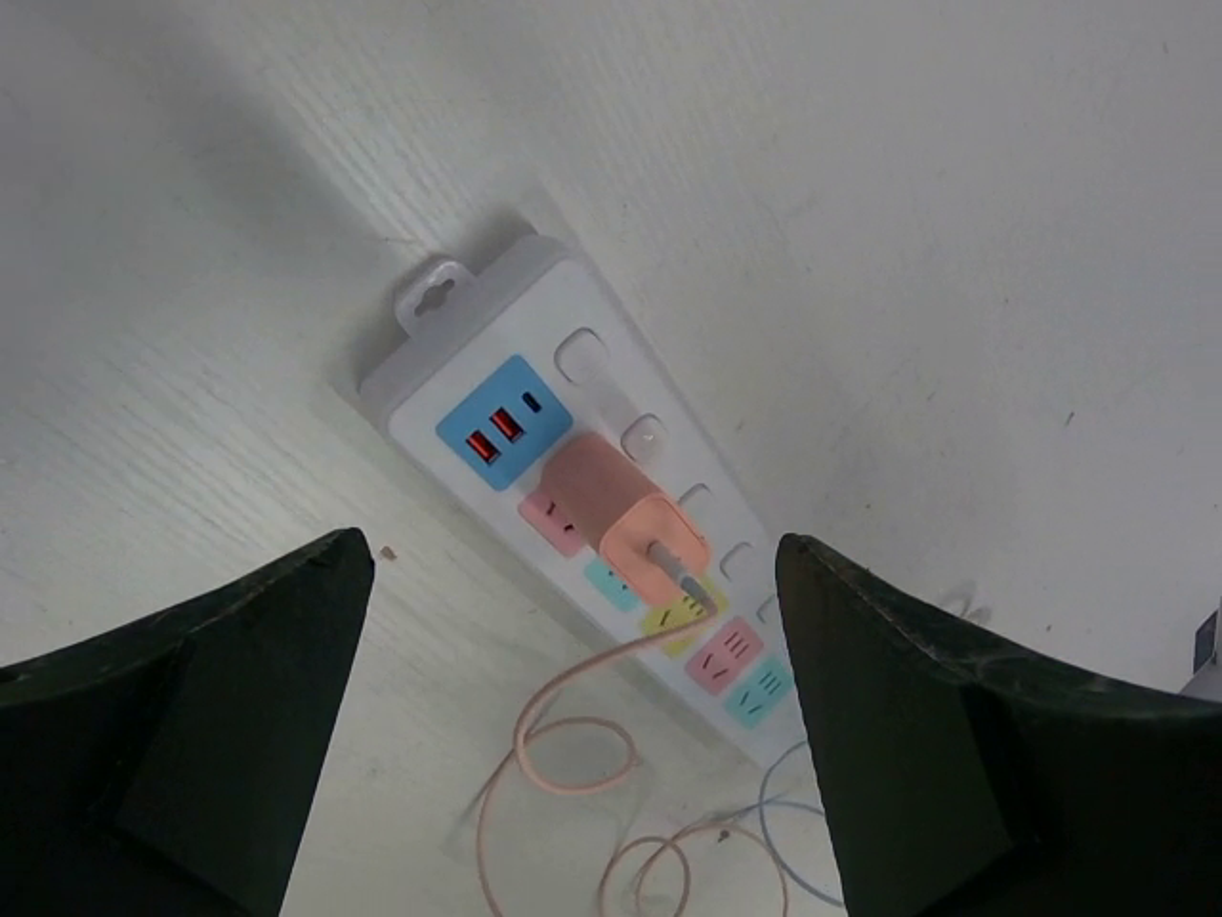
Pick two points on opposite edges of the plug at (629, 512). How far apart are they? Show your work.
Physical size ≈ 2.5 cm
Endpoints: (594, 548), (656, 486)
Size in the image = √((656 - 594)² + (548 - 486)²) = 88 px
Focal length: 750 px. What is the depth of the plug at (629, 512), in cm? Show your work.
Depth = focal length × physical size / size in the image = 750 × 2.5 / 88 = 21.3 cm
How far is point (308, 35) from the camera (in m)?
0.19
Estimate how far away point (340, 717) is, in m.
0.29
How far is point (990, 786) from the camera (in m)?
0.07
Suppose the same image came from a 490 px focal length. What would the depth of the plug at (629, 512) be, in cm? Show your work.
Depth = focal length × physical size / size in the image = 490 × 2.5 / 88 = 13.9 cm
